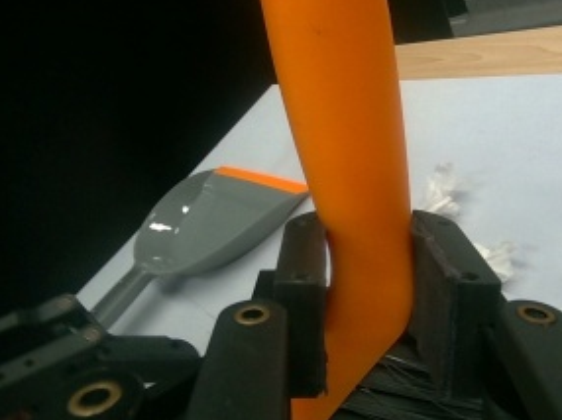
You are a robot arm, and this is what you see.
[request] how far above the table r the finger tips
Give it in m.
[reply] 0.138 metres
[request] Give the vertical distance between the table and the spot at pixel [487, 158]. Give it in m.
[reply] 0.000 metres
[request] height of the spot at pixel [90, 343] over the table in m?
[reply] 0.127 metres
